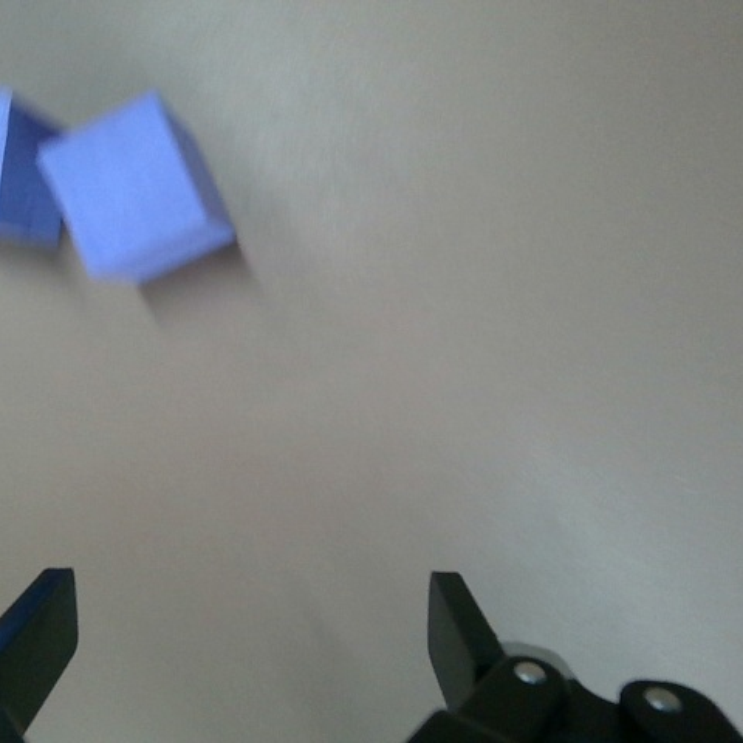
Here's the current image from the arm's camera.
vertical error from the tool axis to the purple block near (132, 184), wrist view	up: 5.4 inches
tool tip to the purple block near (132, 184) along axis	4.2 inches
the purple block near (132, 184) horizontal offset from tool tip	left: 2.3 inches
